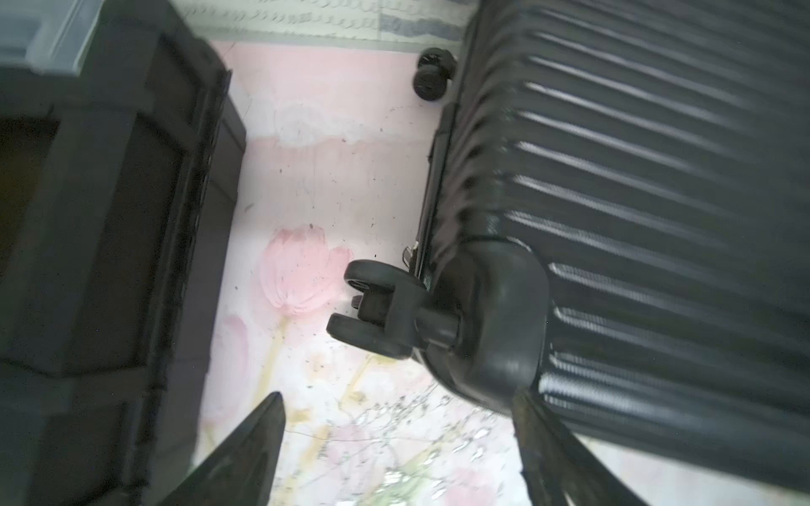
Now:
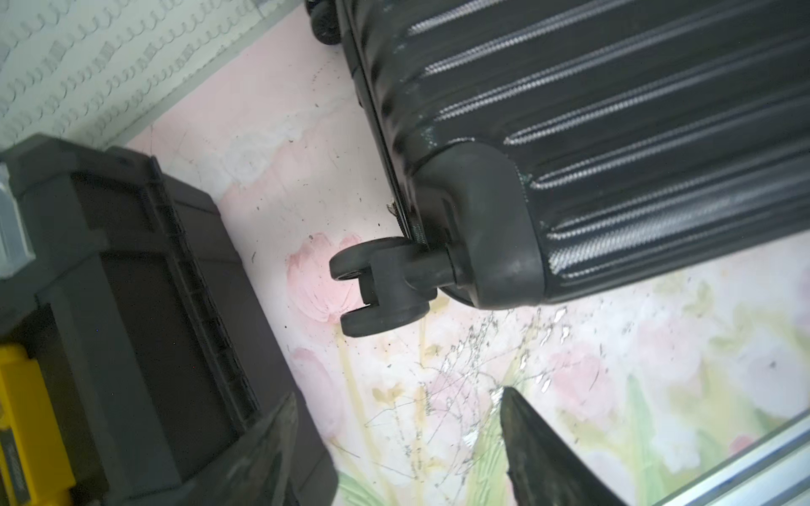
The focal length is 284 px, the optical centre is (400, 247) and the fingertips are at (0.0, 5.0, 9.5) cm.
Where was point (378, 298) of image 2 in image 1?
[386, 320]
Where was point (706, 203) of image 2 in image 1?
[664, 404]
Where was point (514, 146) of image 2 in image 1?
[555, 274]
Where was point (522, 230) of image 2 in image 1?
[533, 340]
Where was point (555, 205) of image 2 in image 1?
[566, 337]
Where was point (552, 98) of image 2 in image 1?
[596, 259]
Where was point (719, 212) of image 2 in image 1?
[671, 418]
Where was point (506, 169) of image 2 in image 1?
[542, 286]
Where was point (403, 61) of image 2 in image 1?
[501, 159]
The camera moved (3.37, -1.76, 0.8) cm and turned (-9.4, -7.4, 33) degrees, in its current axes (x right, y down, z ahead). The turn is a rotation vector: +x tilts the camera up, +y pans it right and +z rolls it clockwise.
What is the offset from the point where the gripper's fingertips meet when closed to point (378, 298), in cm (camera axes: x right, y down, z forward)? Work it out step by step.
Match in image 1: (386, 320)
Lens distortion: small
With the camera's turn undone = (386, 320) rotated by (9.4, 7.4, -33) degrees = (449, 261)
Shift in x = 449 - 378 = 71 px
Pixels from centre = 449 - 400 = 49 px
Depth = (focal length * move right - pixels from centre * move ahead) / shift = (284 * 3.37 - 49 * 0.8) / 71 = (957.08 - 39.2) / 71 = 917.88 / 71 = 12.9 cm
Right of the camera = (x - centre x) * depth / focal length = (378 - 400) * 12.9 / 284 = -1.0 cm
Down from the camera = (y - centre y) * depth / focal length = (298 - 247) * 12.9 / 284 = 2.3 cm
From the fingertips = (right, down, depth) - fingertips = (-1.0, 2.3, 12.9) - (0.0, 5.0, 9.5) = (-1.0, -2.7, 3.4) cm
If I closed now, would that point be between the fingertips? no
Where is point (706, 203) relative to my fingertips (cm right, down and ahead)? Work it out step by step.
Match in image 1: (664, 404)
Lens distortion: small, but non-square pixels can throw off triangulation
Depth: about 10.6 cm
Right of the camera: about 11.5 cm
Down from the camera: about -1.5 cm
From the fingertips = (right, down, depth) - fingertips = (11.5, -1.5, 10.6) - (0.0, 5.0, 9.5) = (11.5, -6.5, 1.1) cm
If I closed now, would that point be between the fingertips? no
